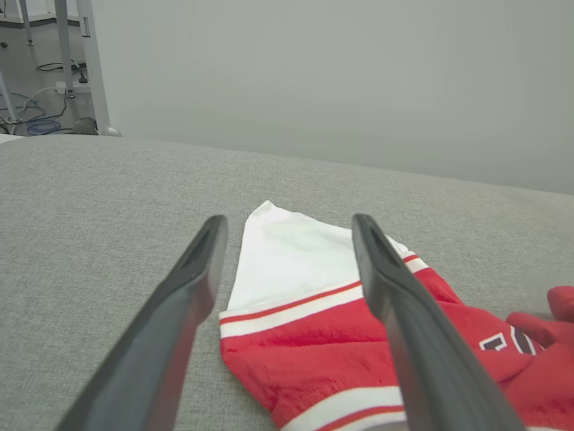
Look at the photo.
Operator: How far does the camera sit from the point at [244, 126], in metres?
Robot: 0.647 m
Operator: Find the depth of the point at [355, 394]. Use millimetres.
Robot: 158 mm
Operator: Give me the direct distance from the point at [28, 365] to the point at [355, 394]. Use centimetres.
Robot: 17.7 cm
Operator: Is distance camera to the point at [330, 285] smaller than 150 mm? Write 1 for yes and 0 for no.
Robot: 0
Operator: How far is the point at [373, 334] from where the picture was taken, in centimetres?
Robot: 19.7 cm
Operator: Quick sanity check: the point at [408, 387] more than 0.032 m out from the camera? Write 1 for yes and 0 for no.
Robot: 1
